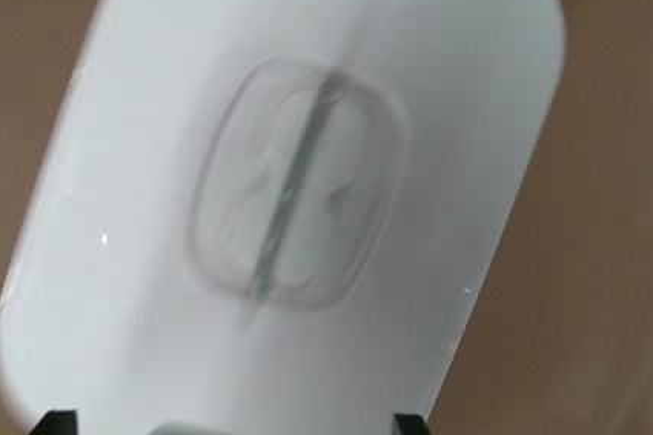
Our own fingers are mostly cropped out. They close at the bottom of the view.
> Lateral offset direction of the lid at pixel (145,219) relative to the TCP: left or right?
Left.
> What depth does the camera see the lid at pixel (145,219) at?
Around 11.5 inches.
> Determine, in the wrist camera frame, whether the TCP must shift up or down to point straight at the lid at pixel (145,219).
Up.
